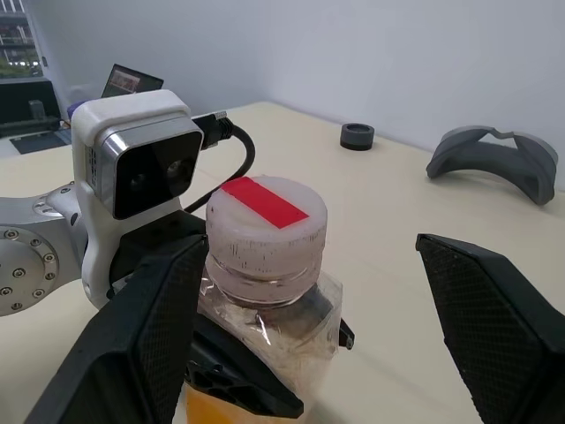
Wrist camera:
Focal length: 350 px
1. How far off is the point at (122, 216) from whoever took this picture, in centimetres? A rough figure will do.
Its depth is about 14 cm.
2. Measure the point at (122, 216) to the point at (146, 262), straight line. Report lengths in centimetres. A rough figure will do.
I'd say 8 cm.
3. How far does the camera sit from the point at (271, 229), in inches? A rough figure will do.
Approximately 4 in.
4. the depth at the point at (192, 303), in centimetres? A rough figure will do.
9 cm from the camera.
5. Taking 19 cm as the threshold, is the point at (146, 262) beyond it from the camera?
no
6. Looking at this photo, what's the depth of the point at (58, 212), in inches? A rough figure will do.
I'd estimate 8 in.
